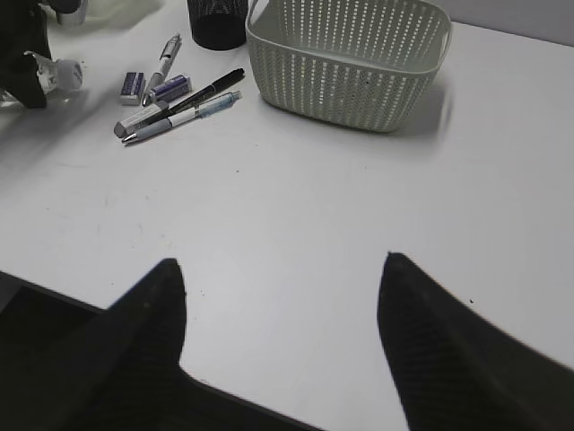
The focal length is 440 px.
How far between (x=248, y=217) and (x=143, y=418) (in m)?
0.329

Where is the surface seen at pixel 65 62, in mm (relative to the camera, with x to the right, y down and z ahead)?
(-247, -152, 490)

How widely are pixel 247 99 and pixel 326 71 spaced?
0.406ft

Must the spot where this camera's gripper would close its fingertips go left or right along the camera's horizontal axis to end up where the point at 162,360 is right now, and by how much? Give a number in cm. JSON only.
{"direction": "left", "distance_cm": 2.8}

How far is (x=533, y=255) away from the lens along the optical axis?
0.403m

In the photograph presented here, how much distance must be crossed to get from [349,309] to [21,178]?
0.339m

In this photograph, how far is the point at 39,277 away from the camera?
37.2cm

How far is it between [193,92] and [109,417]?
1.616 ft

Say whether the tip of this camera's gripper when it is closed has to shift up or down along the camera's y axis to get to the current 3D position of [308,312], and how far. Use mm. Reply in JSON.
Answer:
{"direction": "down", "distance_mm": 67}

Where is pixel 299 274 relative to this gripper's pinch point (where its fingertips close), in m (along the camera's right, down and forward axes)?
(0.010, 0.039, 0.260)

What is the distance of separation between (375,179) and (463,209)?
9.0 centimetres

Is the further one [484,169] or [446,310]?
[484,169]

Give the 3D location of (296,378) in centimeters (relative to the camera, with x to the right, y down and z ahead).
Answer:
(0.6, 13.3, 32.9)

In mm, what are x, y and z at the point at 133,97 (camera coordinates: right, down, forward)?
(-176, -116, 502)

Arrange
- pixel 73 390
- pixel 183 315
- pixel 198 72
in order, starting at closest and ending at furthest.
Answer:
pixel 73 390, pixel 183 315, pixel 198 72

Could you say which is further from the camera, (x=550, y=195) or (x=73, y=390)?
(x=550, y=195)

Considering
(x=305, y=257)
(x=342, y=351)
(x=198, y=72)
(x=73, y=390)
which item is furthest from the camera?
(x=198, y=72)

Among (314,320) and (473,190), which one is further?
(473,190)

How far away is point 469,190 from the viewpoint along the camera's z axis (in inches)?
17.67

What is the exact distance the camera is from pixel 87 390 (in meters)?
0.064

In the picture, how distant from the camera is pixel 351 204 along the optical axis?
43.2 cm

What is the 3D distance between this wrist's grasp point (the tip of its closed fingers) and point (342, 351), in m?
0.243

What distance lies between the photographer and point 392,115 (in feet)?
1.521

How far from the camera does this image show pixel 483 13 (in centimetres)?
64.0

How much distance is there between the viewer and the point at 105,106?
505 mm

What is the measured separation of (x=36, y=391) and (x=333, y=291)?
0.322 m

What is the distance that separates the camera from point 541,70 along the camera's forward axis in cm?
58.7
